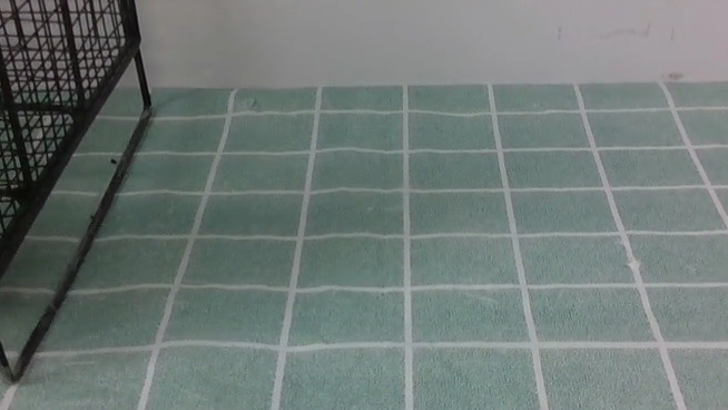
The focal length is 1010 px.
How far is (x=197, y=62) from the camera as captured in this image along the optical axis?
0.59 m

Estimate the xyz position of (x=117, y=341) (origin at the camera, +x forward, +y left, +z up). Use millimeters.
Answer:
(405, 99, -55)

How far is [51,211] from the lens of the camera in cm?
49.0

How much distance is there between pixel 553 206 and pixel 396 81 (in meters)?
0.15

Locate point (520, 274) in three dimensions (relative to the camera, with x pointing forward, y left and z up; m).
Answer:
(0.429, -0.067, -0.030)

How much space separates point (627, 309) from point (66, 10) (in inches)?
11.44

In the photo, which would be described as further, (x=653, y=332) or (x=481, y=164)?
(x=481, y=164)

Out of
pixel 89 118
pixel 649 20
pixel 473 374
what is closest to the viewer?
pixel 473 374

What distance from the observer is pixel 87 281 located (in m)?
0.44

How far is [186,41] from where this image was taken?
585mm

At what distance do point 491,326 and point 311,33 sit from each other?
0.24m

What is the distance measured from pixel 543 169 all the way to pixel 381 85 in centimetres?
13.1

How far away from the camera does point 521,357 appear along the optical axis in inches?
15.08

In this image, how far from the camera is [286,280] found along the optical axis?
435 mm

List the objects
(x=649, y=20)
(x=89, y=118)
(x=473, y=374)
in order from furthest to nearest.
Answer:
(x=649, y=20)
(x=89, y=118)
(x=473, y=374)

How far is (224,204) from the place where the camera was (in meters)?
0.49

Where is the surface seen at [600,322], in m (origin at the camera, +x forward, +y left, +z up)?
(0.398, -0.094, -0.047)

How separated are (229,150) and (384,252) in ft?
0.42

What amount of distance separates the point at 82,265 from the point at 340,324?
125mm

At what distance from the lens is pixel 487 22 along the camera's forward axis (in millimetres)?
570

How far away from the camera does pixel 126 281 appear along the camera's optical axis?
0.44m

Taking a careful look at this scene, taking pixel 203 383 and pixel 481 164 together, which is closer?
pixel 203 383

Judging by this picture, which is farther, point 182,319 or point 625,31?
point 625,31
